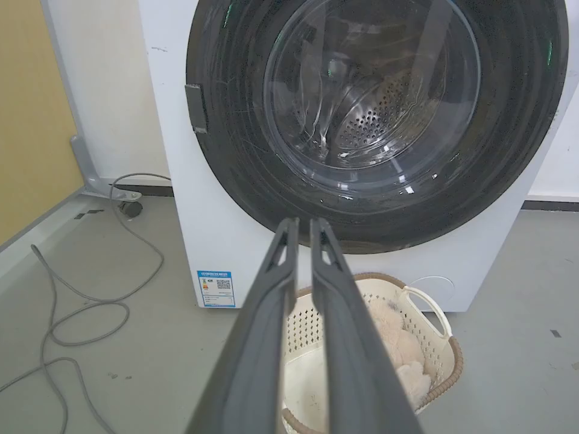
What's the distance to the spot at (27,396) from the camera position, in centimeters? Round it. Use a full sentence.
From where the picture was taken, the spot at (27,396) is about 55 cm away.
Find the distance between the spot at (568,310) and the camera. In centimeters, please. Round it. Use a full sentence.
The estimated depth of the spot at (568,310) from the camera is 68 cm.
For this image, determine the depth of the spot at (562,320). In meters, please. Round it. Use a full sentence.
The camera is separated from the spot at (562,320) by 0.65 m.
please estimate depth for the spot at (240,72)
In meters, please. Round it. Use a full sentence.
The camera sees the spot at (240,72) at a depth of 0.39 m.
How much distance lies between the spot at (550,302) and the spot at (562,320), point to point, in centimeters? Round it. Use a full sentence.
The distance of the spot at (550,302) from the spot at (562,320) is about 6 cm.
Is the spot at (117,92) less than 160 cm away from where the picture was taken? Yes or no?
Yes
